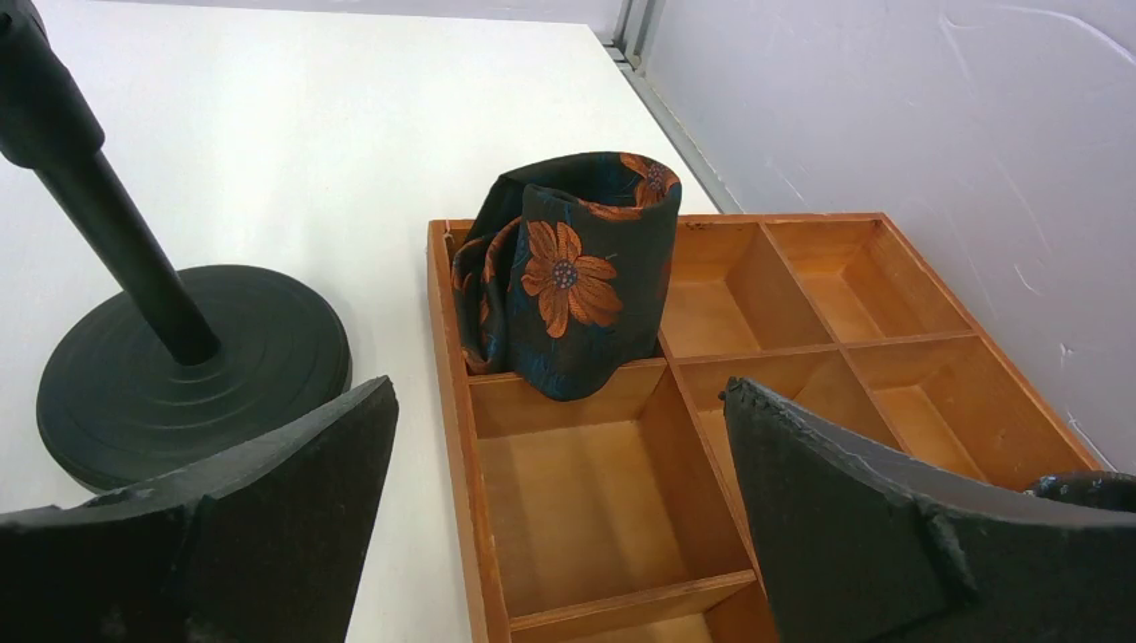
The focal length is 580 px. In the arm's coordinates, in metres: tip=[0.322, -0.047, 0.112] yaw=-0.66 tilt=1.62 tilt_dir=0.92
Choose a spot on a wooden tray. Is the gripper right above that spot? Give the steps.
Wooden tray: pixel (465, 442)
Going straight down, the gripper lands at: (514, 536)
Gap right in the picture ≈ -0.023 m
Gap up in the picture ≈ 0.013 m
Picture right, in the arm's axes = (cos(yaw), sin(yaw)) = (cos(-0.66), sin(-0.66)) = (0.790, -0.613)
Picture up, in the arm's axes = (-sin(yaw), cos(yaw)) = (0.613, 0.790)
Move = gap right × picture right + gap up × picture up = -0.023 × (0.790, -0.613) + 0.013 × (0.613, 0.790) = (-0.010, 0.024) m
Goal = tip + move = (0.322, -0.047) + (-0.010, 0.024) = (0.312, -0.023) m
Distance to move = √((-0.010)² + 0.024²) = 0.026 m
Lined up (within 0.02 m)? 0.026 ≥ 0.02, so no
